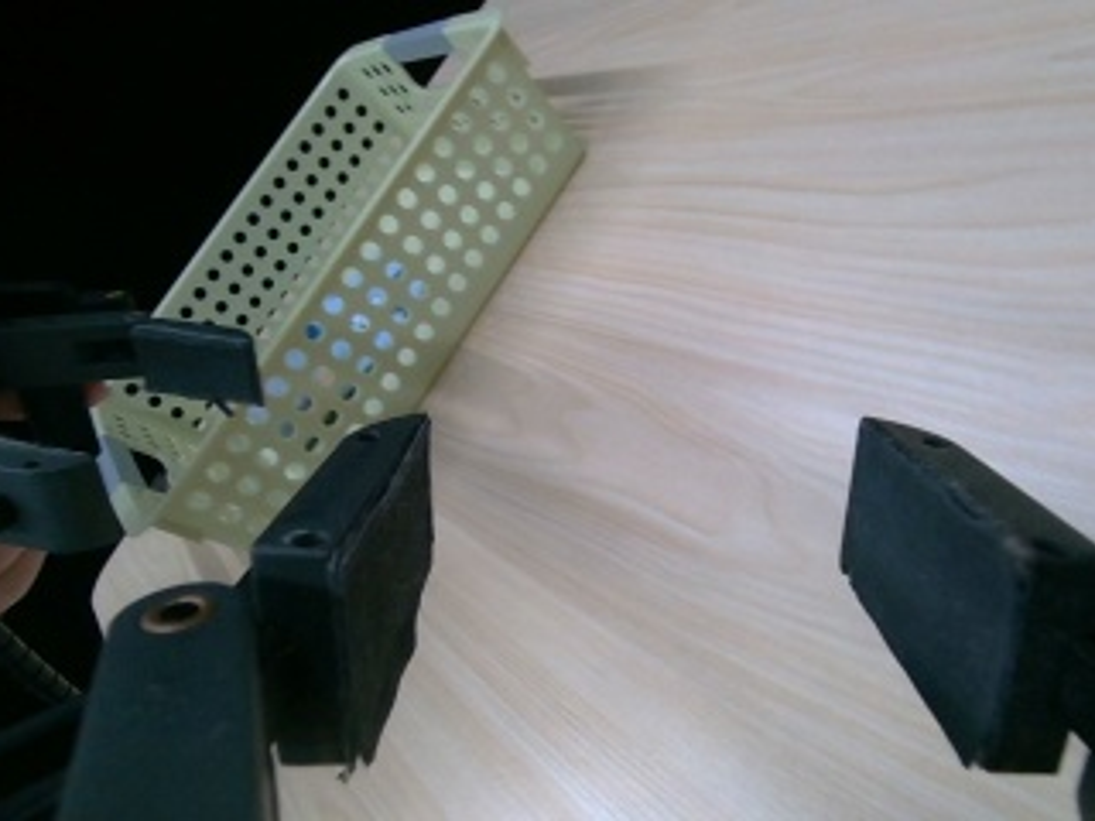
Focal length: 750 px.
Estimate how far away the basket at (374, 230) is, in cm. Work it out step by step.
Physical size ≈ 27.1 cm
Edges: (163, 529), (511, 46)
Apparent size = sqrt((511 - 163)^2 + (529 - 46)^2) = 595 px
Distance from the camera = focal length * physical size / apparent size = 750 * 27.1 / 595 = 34.2 cm
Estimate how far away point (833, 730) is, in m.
0.188
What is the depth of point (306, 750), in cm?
7.1
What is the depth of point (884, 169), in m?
0.267
